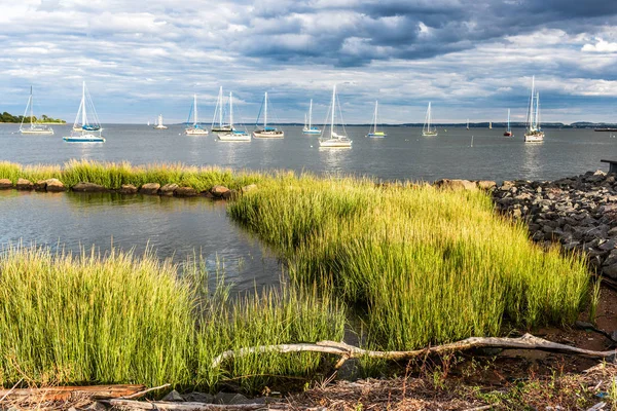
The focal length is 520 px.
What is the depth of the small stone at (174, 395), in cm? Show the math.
Opposite edges: (162, 399), (184, 399)
Physical span ≈ 21.3 cm
Span in pixels = 184 − 162 = 22 px
Distance from the camera = focal length × physical span ÷ span in pixels = 520 × 21.3 ÷ 22 = 503.5 cm
